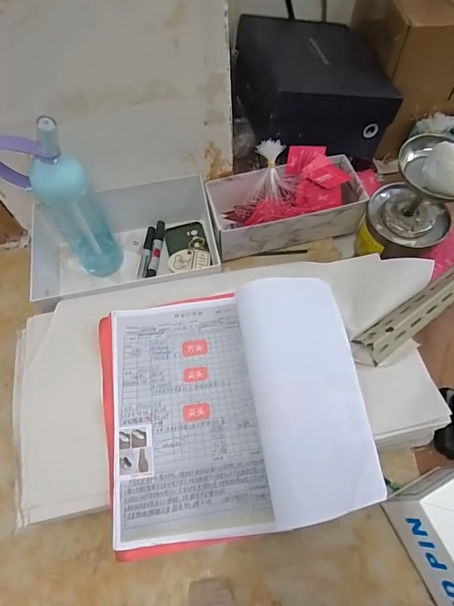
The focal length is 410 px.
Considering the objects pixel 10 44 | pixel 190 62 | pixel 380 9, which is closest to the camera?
pixel 10 44

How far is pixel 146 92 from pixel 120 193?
0.791 feet

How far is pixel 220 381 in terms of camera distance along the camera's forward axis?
1.818 feet

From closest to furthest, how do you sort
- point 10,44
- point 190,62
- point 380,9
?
point 10,44, point 190,62, point 380,9

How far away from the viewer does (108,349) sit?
57.5 centimetres

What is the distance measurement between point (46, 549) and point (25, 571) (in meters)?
0.04

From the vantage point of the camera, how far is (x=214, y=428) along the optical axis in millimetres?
531

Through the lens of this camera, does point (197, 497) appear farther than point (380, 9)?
No

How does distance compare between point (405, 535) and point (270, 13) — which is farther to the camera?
point (270, 13)

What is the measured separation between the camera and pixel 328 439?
49.1 cm

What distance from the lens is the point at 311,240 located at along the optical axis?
796mm

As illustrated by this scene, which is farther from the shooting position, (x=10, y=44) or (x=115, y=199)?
(x=115, y=199)

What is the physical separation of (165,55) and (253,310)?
14.19 inches

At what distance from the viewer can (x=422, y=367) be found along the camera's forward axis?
0.56 meters

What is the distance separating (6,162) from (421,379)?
0.64 meters

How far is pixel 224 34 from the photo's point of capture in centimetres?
53.7

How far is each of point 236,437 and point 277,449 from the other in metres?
0.06

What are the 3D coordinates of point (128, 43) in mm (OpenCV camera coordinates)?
(-126, -331, 523)

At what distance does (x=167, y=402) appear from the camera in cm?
54.6

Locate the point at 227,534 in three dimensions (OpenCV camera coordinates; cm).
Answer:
(0.1, 27.1, 47.9)

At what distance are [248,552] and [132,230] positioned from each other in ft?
1.95

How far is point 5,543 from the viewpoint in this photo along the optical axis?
58.4 centimetres

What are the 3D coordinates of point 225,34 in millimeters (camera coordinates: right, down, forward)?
(-2, -352, 537)
